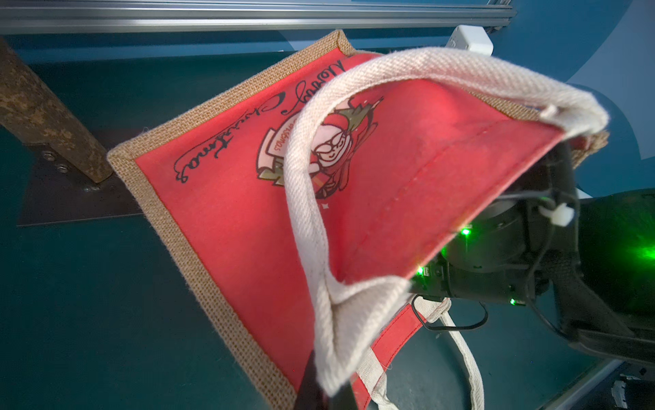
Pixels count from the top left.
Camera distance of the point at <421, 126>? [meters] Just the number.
0.089
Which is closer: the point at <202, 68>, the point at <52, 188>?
point at <52, 188>
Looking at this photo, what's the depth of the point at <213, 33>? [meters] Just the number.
0.417
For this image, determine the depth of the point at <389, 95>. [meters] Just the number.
0.114
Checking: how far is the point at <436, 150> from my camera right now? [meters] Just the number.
0.082
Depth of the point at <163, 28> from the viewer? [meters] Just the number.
0.365
